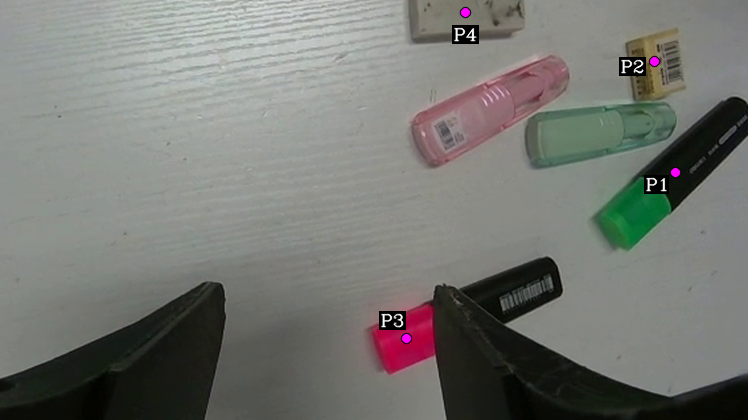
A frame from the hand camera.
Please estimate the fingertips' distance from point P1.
About 0.230 m
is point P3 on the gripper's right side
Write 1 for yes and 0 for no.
1
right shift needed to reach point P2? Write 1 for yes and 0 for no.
1
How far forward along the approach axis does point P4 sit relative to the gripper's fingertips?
About 0.153 m
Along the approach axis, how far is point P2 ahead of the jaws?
About 0.158 m
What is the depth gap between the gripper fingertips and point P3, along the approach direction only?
About 0.043 m
